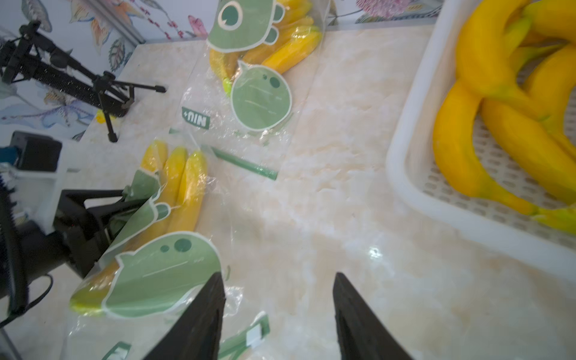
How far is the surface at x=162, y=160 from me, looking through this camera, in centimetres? 29.8 centimetres
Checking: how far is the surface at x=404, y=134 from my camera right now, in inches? 6.8 inches
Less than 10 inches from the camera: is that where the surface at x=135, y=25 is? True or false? false
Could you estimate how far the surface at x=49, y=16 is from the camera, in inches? 19.9 inches
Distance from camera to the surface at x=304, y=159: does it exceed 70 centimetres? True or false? false
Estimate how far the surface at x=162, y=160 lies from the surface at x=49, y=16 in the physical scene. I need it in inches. 22.8 inches
